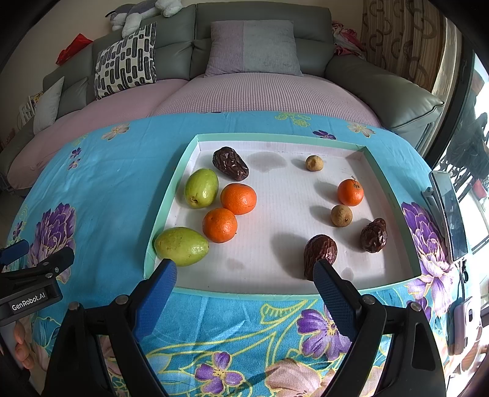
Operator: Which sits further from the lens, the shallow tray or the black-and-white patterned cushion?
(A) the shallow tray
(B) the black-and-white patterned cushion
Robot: (B) the black-and-white patterned cushion
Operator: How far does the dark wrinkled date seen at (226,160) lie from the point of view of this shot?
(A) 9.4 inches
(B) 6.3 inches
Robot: (A) 9.4 inches
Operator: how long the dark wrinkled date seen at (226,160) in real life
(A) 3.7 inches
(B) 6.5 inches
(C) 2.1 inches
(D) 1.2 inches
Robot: (C) 2.1 inches
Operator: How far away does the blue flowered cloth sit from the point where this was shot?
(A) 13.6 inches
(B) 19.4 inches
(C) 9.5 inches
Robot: (C) 9.5 inches
